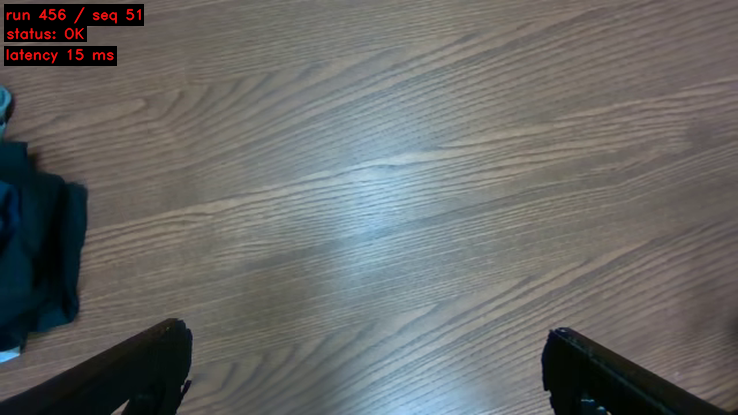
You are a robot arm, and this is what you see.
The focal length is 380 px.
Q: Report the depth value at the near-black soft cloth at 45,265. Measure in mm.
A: Around 322 millimetres.
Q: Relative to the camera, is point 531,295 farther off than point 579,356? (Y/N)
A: Y.
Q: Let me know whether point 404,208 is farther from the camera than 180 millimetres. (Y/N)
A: Y.
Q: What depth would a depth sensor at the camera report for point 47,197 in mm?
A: Around 323 millimetres.
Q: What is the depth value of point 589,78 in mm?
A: Around 442 millimetres.
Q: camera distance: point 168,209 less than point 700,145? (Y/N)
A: Y.
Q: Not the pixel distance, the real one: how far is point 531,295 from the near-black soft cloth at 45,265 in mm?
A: Around 467 millimetres.
